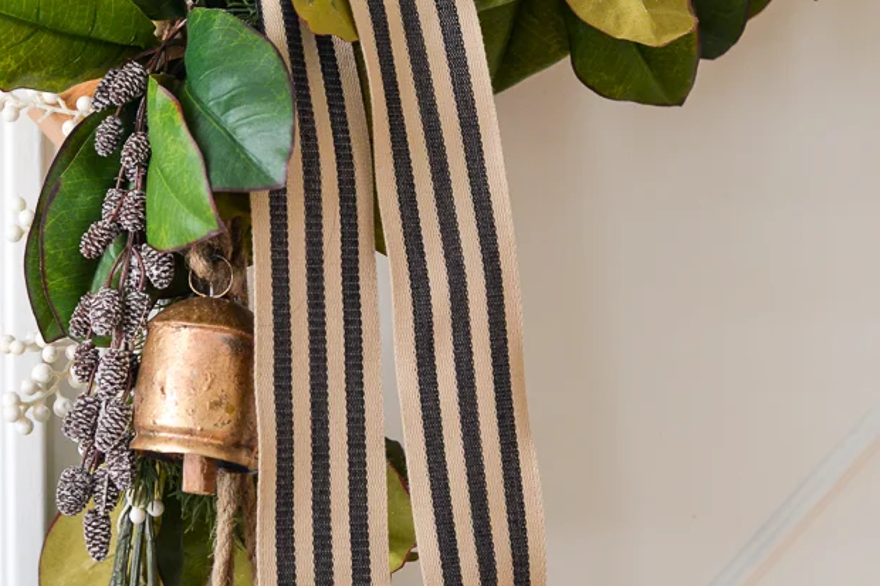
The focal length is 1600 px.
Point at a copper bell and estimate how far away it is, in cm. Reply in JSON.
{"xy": [198, 389], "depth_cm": 66.4}
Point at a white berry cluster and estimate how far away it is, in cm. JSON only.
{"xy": [34, 385], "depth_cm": 79.6}
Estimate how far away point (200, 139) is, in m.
0.651
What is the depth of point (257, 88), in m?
0.640
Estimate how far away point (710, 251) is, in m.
0.955
